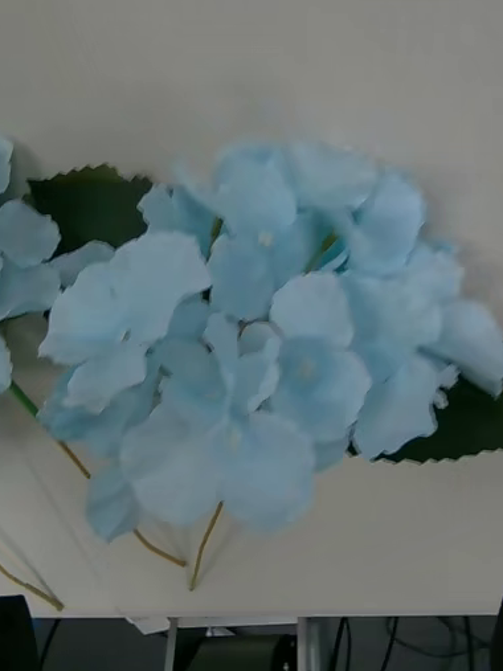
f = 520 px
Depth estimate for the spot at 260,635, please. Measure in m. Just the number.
0.604
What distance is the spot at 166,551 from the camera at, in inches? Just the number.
13.2
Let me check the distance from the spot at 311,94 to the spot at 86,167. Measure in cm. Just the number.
9.4
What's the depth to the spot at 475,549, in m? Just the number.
0.279
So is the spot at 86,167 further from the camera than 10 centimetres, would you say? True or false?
true
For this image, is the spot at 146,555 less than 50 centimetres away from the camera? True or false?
true
